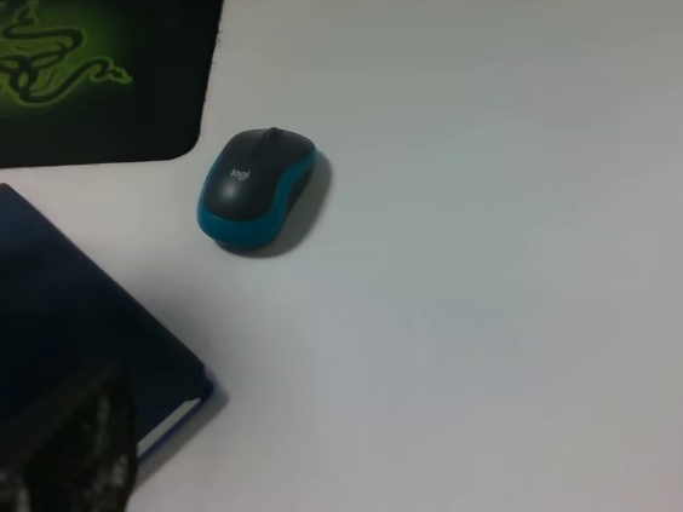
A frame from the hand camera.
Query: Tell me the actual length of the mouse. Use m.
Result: My estimate is 0.082 m.
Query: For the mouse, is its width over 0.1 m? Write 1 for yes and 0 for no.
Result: 0
